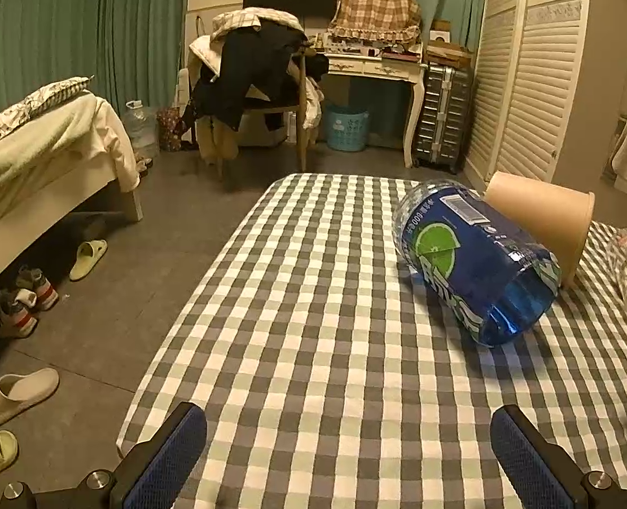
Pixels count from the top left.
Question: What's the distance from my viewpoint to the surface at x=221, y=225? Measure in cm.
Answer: 139.3

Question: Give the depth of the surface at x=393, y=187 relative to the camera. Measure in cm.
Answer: 39.5

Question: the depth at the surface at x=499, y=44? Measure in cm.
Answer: 159.1

